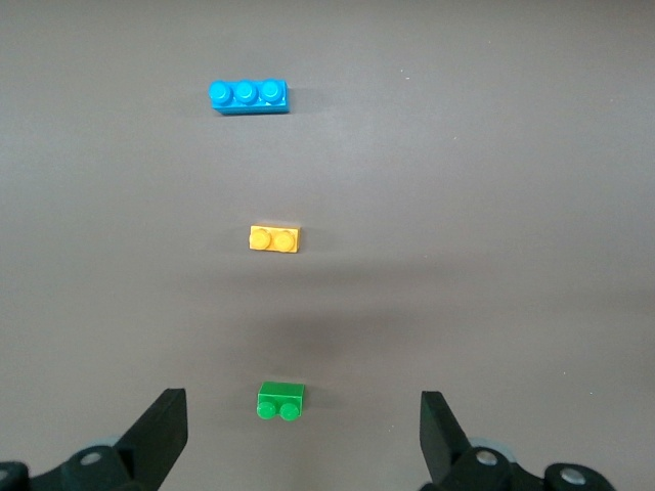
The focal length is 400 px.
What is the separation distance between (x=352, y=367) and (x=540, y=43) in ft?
1.689

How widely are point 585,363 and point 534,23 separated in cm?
48.5

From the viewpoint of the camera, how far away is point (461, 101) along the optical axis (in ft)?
1.738

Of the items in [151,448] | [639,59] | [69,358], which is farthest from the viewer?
[69,358]

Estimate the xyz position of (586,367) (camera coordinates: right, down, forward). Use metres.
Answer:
(0.382, 0.176, 0.586)

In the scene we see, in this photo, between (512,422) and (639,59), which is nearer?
(639,59)

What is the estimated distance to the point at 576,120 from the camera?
0.531 meters

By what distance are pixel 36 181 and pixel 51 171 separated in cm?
2.7

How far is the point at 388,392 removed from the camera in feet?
1.956

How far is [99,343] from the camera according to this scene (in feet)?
1.937

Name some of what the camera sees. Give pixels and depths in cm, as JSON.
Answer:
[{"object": "yellow block", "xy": [275, 239], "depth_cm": 51.9}]

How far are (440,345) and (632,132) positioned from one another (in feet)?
1.287

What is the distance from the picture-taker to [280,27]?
0.518 metres

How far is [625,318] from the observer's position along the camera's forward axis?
1.878 ft

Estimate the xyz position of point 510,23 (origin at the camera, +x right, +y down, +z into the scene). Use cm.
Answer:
(23.4, -29.7, 51.3)

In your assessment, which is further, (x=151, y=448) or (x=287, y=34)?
(x=287, y=34)

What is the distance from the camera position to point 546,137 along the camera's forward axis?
535 mm

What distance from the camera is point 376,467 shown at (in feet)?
2.023
